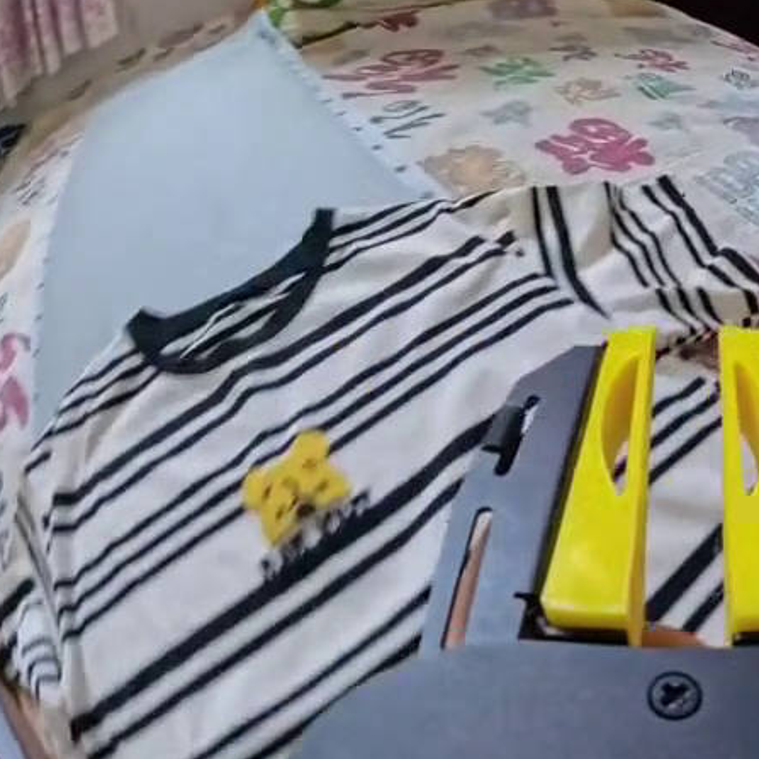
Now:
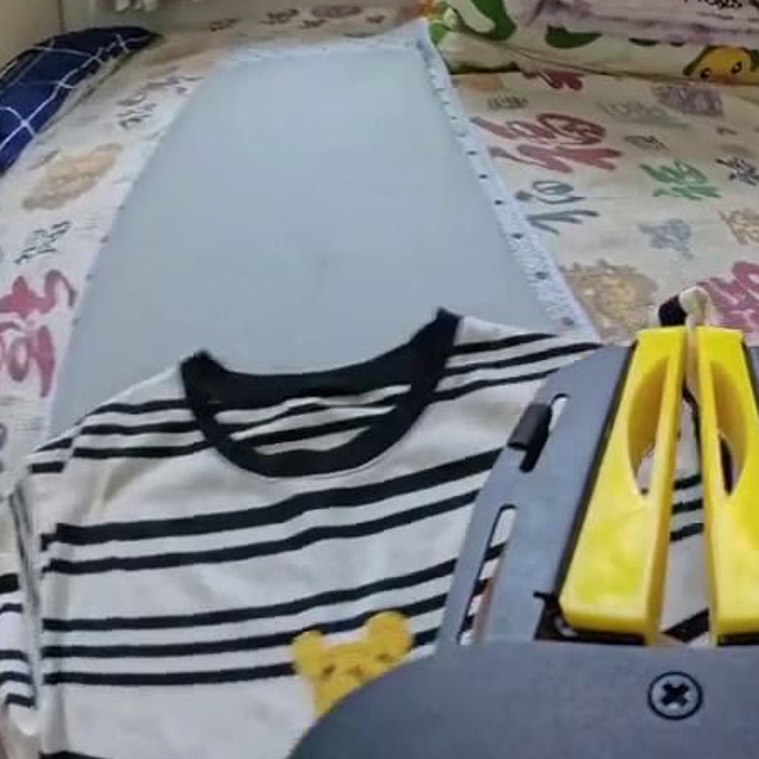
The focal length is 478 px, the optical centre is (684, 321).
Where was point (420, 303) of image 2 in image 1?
[302, 215]
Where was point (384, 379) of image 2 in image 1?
[284, 274]
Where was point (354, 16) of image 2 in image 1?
[197, 33]
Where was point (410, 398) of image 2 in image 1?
[305, 279]
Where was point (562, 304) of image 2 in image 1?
[422, 184]
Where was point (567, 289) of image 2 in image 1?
[425, 174]
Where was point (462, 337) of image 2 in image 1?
[338, 222]
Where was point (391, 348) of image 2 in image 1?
[286, 253]
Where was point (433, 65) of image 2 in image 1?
[279, 46]
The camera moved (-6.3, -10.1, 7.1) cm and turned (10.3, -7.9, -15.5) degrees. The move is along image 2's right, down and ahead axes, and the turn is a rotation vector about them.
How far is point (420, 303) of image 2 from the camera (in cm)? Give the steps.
In image 1: (302, 215)
Lens distortion: too large to triangulate
Depth by eye: about 35.9 cm
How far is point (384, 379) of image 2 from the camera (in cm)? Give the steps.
In image 1: (284, 274)
Lens distortion: too large to triangulate
Depth by eye: about 29.2 cm
